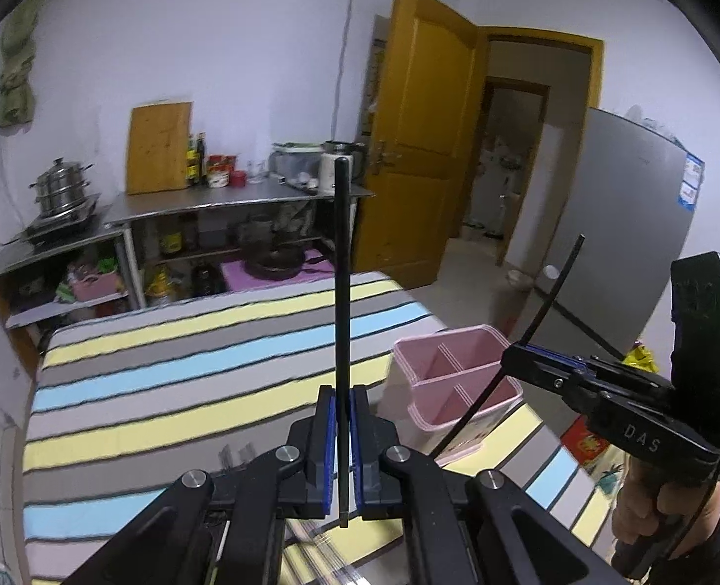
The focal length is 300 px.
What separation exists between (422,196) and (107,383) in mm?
1773

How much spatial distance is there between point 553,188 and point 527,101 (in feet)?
3.492

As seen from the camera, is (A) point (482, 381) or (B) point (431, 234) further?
(B) point (431, 234)

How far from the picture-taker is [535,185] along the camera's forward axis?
2457 millimetres

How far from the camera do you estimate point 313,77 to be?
1337mm

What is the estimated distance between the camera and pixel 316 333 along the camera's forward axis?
1.682 ft

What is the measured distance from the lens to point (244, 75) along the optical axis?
1144 millimetres

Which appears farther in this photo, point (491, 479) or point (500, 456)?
point (500, 456)

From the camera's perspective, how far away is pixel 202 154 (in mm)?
1208

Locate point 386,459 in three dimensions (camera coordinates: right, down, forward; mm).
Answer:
(8, 46, 74)

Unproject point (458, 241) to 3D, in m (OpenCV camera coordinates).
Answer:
(1.153, -0.600, 3.373)

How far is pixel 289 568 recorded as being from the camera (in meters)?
0.193

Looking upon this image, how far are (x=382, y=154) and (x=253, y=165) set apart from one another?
645 millimetres

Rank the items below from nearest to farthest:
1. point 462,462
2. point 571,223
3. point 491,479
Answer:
point 491,479 < point 462,462 < point 571,223

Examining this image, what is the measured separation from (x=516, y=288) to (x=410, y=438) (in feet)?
8.927

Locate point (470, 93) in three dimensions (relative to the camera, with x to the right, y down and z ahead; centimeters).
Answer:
(70.8, -126.7, 151.6)

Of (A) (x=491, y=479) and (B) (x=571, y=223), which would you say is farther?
(B) (x=571, y=223)

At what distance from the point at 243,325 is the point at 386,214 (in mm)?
1310

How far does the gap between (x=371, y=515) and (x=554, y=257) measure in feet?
3.894

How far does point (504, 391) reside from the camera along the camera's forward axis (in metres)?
0.327

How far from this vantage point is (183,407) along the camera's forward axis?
1.081 ft

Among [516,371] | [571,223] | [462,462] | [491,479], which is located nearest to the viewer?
[491,479]

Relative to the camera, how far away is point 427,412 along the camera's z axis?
0.312 metres
